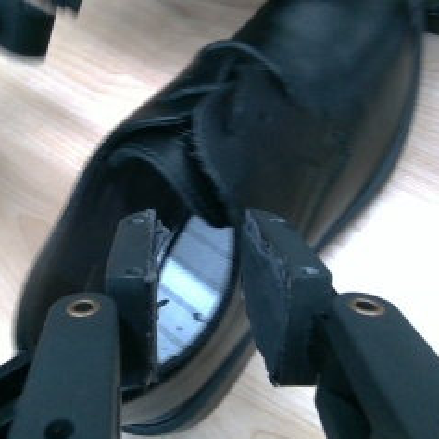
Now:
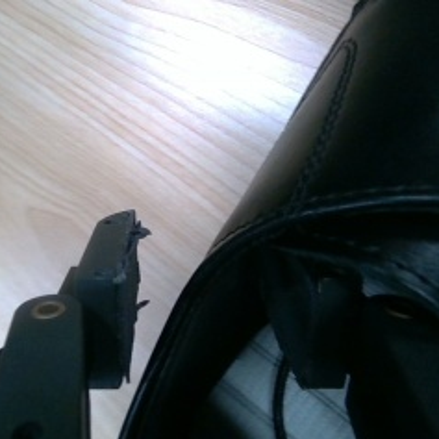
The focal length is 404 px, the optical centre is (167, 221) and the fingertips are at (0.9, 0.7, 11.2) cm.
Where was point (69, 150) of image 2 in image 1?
[50, 178]
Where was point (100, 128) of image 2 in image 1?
[72, 164]
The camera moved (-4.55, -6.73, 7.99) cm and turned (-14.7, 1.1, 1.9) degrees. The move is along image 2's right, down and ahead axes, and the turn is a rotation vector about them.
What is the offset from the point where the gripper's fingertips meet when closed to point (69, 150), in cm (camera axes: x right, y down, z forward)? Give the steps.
In image 1: (50, 178)
Lens distortion: small
With the camera's turn undone = (50, 178) rotated by (14.7, -1.1, -1.9) degrees = (31, 72)
Shift in y = 72 − 150 = -78 px
Pixels from centre = 72 − 221 = -149 px
Depth = (focal length × move down − pixels from centre × move ahead) / shift = (404 × (-6.73) − (-149) × 7.99) / (-78) = (-2718.92 − (-1190.51)) / (-78) = -1528.41 / (-78) = 19.6 cm
Right of the camera = (x − centre x) × depth / focal length = (69 − 167) × 19.6 / 404 = -4.8 cm
Down from the camera = (y − centre y) × depth / focal length = (150 − 221) × 19.6 / 404 = -3.4 cm
From the fingertips = (right, down, depth) − fingertips = (-4.8, -3.4, 19.6) − (0.9, 0.7, 11.2) = (-5.7, -4.1, 8.4) cm
If I closed now, would that point be between the fingertips? no
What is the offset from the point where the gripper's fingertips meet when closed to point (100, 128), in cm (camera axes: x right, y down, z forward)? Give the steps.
In image 1: (72, 164)
Lens distortion: small
With the camera's turn undone = (72, 164) rotated by (14.7, -1.1, -1.9) degrees = (53, 55)
Shift in y = 55 − 128 = -73 px
Pixels from centre = 55 − 221 = -166 px
Depth = (focal length × move down − pixels from centre × move ahead) / shift = (404 × (-6.73) − (-166) × 7.99) / (-73) = (-2718.92 − (-1326.34)) / (-73) = -1392.58 / (-73) = 19.1 cm
Right of the camera = (x − centre x) × depth / focal length = (100 − 167) × 19.1 / 404 = -3.2 cm
Down from the camera = (y − centre y) × depth / focal length = (128 − 221) × 19.1 / 404 = -4.4 cm
From the fingertips = (right, down, depth) − fingertips = (-3.2, -4.4, 19.1) − (0.9, 0.7, 11.2) = (-4.1, -5.1, 7.9) cm
If I closed now, would that point be between the fingertips? no
